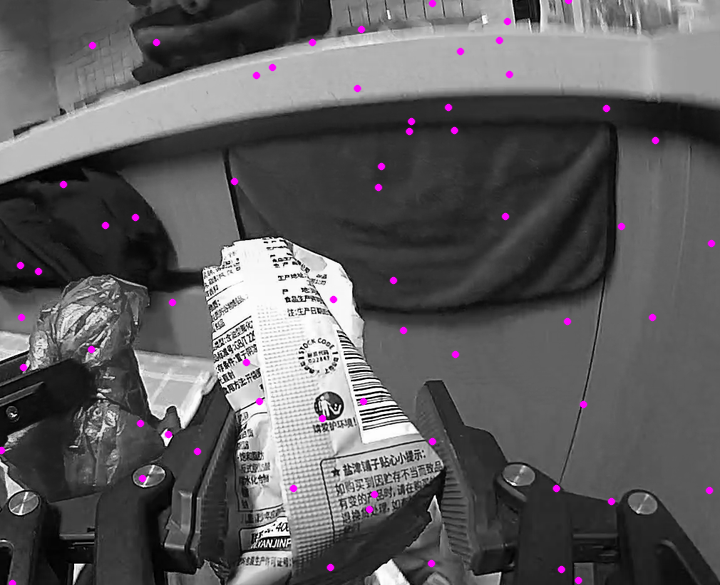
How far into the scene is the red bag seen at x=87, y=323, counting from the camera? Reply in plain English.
Roughly 15.9 centimetres from the viewpoint.
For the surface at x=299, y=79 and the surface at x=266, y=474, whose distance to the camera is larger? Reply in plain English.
The surface at x=299, y=79 sits farther back.
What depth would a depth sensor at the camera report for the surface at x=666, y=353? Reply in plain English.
Depth: 31.7 centimetres.
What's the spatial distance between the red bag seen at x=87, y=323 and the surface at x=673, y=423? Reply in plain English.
I'd say 41.5 centimetres.
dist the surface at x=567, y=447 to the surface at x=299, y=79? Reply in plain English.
~48.9 centimetres
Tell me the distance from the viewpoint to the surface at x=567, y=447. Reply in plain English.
The depth is 46.1 centimetres.
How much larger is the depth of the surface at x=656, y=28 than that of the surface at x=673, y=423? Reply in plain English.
Estimated 12.1 centimetres.
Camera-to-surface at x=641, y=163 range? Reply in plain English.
Maybe 31.6 centimetres.
